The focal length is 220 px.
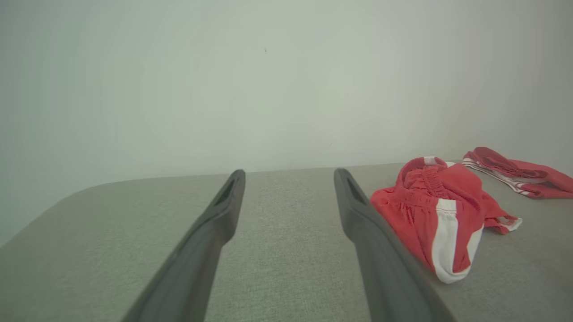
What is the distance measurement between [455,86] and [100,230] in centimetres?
89.7

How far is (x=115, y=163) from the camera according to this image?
0.553 m

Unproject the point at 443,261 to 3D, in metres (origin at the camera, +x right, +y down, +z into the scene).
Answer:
(0.160, 0.094, 0.216)

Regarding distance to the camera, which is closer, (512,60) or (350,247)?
(350,247)

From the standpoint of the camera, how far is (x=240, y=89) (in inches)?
21.09

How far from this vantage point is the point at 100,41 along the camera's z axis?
1.478ft

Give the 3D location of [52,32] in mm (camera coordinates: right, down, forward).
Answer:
(-505, -298, 427)

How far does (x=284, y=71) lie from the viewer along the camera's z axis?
53.7 cm

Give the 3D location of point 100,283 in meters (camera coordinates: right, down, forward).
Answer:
(-0.198, 0.120, 0.219)

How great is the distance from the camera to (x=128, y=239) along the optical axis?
27.5cm

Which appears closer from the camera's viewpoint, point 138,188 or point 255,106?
point 138,188

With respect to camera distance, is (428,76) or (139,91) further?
(428,76)

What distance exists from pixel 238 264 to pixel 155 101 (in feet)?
1.533

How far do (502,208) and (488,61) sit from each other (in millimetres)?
530

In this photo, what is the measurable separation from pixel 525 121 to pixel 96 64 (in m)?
1.302

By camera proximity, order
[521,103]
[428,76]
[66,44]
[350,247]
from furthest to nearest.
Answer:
[521,103] > [428,76] > [66,44] > [350,247]

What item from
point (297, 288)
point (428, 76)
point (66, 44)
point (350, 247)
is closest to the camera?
point (297, 288)

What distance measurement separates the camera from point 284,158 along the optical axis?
62.8cm

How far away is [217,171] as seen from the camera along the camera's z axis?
1.992 feet

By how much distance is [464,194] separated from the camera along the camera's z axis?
254 mm

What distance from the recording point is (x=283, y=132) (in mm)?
596

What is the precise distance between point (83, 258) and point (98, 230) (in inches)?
2.02

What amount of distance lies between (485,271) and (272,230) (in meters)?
0.254
